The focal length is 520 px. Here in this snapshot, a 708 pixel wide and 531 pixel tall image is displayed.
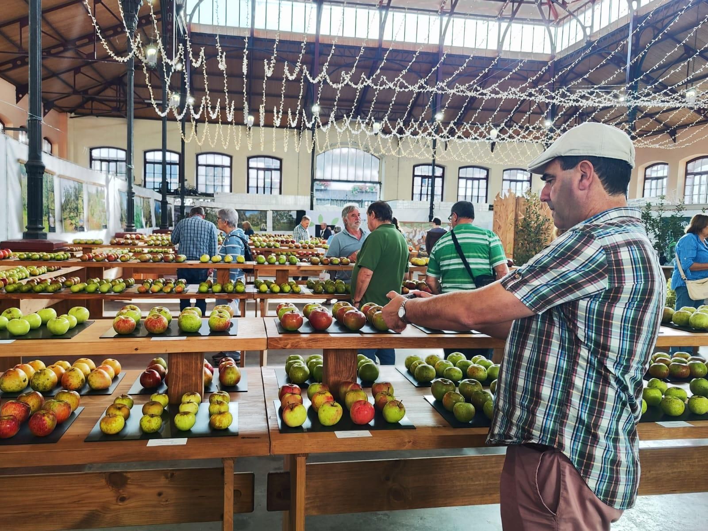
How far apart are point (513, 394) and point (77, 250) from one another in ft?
25.4

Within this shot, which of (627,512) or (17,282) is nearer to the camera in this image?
(627,512)

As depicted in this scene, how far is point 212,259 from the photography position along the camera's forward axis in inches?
250

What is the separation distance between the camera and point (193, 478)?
214 cm

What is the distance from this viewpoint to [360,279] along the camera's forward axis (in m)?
4.03

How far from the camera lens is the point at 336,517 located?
294cm

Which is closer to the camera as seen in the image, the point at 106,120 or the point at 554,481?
the point at 554,481

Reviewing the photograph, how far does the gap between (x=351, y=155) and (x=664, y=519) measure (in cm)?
2177

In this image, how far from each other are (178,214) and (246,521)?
17.4 metres

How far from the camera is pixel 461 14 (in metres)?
18.7

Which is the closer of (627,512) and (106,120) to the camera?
(627,512)

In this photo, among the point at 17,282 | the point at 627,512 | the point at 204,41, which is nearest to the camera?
the point at 627,512

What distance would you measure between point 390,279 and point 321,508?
217cm

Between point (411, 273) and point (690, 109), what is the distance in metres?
16.2

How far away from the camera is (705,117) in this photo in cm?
1888

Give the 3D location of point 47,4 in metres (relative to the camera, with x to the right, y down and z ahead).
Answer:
(-7.32, -6.23, 12.31)

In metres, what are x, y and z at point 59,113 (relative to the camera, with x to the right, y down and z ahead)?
(-11.65, -6.02, 20.47)

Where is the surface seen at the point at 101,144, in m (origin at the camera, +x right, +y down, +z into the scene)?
(-10.34, -4.96, 21.16)

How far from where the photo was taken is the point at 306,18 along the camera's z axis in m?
18.6

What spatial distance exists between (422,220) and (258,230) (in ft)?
20.0

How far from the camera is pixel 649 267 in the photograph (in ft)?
4.49

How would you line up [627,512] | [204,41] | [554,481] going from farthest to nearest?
1. [204,41]
2. [627,512]
3. [554,481]

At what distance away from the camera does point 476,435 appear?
84.0 inches
